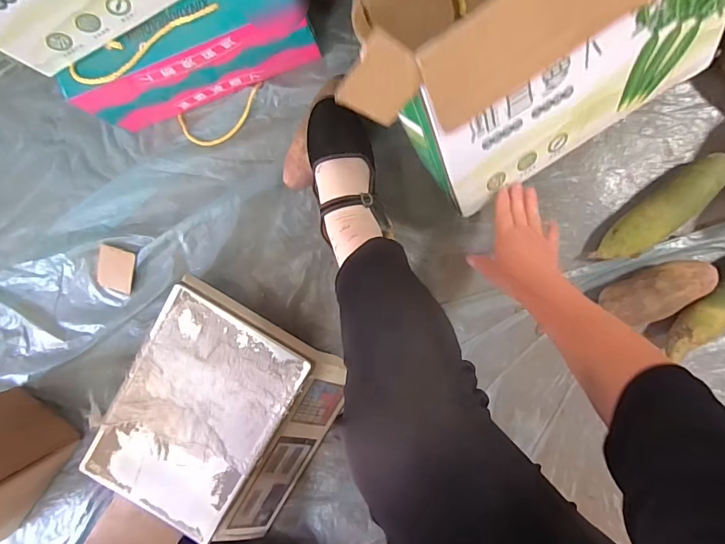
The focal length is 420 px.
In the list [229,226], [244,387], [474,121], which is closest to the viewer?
[474,121]

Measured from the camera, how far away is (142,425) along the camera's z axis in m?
0.614

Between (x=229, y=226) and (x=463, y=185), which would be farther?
(x=229, y=226)

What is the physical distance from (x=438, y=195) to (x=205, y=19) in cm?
39.0

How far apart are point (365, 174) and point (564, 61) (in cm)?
25.7

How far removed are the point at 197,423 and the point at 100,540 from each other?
0.405 m

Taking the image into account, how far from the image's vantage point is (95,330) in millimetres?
727

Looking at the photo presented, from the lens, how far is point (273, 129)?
2.246ft

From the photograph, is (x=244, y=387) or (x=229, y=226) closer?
(x=244, y=387)

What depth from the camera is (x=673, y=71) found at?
535 millimetres

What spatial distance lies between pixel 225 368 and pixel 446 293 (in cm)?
35.3

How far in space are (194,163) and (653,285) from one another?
70.7 centimetres

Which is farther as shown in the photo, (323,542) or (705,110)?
(323,542)

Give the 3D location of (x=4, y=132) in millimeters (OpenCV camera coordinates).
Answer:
(-622, -239, 745)

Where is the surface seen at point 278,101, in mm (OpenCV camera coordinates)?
(-134, -267, 686)

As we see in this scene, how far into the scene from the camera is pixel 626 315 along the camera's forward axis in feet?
1.925

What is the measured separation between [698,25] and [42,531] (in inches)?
50.41

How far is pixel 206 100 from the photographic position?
68.7 centimetres

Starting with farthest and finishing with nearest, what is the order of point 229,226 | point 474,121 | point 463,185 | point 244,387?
point 229,226 > point 244,387 > point 463,185 > point 474,121

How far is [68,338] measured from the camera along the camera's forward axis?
0.738 meters

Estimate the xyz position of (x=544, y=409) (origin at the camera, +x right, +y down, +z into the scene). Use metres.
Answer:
(0.287, 0.220, 0.658)

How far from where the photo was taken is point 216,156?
69.8cm

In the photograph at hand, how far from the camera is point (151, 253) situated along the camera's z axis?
698 mm
